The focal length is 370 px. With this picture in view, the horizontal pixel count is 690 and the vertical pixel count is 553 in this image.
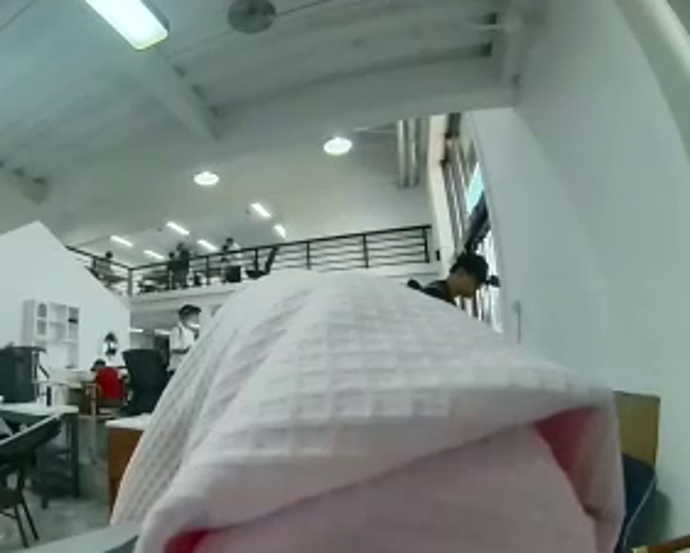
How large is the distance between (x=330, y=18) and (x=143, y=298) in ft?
12.486

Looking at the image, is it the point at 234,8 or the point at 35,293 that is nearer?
the point at 234,8

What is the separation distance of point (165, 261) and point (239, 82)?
277.8 centimetres

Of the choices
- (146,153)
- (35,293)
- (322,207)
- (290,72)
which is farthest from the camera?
(322,207)

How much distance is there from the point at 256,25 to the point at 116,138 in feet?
5.718

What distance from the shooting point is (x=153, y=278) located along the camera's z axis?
14.158ft

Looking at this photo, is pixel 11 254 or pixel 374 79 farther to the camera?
pixel 11 254

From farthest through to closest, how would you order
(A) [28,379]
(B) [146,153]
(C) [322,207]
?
(C) [322,207] > (A) [28,379] > (B) [146,153]

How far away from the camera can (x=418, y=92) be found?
2.322 metres

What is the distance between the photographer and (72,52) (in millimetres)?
1591

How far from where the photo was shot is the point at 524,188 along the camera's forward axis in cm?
249.9

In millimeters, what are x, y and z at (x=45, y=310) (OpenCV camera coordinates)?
(-3555, 330, 3490)

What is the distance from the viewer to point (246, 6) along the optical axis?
1319 mm

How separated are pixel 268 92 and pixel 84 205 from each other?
1.998 m

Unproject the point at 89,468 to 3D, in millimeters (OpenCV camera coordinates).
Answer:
(-2007, 1578, 2279)

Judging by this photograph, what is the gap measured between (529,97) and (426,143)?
13.048 ft

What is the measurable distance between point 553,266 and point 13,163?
404.5cm

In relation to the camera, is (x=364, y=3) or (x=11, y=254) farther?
(x=11, y=254)

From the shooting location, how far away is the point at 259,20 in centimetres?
139.1

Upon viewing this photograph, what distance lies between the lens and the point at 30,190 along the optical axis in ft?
8.571

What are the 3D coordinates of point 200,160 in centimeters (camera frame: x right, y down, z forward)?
(-99.8, -86.8, 253.0)

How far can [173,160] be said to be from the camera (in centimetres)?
254.9

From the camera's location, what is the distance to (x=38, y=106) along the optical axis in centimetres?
186.4
